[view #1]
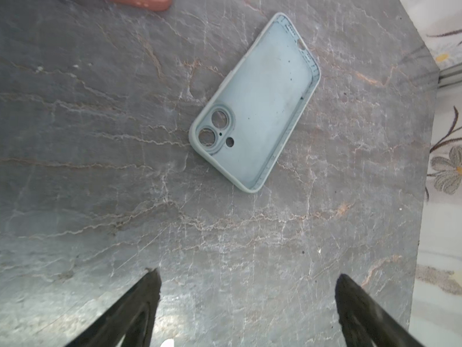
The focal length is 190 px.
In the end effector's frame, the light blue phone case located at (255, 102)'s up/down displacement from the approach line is 6.1 cm up.
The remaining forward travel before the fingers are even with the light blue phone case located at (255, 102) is 12.0 cm.
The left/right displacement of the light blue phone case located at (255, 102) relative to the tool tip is 0.9 cm right.
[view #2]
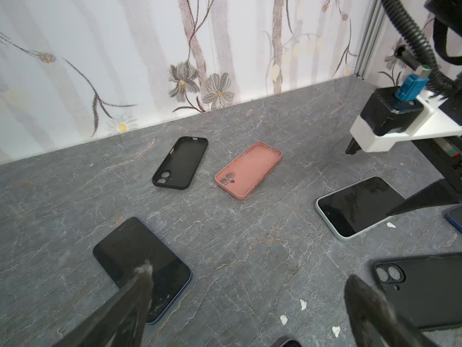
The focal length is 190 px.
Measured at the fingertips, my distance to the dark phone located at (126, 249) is 26.5 cm.
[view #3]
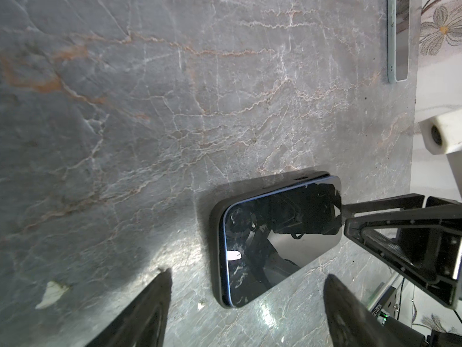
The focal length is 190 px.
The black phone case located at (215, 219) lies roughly 4.4 cm from the fingertips.
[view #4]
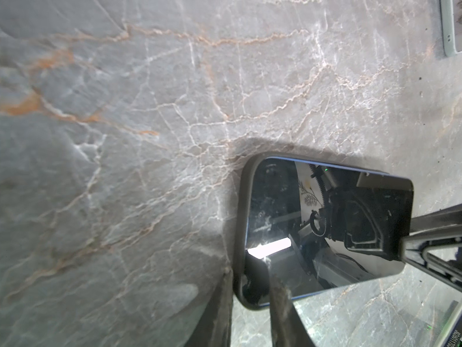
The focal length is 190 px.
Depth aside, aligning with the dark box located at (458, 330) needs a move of 31.7 cm right and 24.1 cm down.
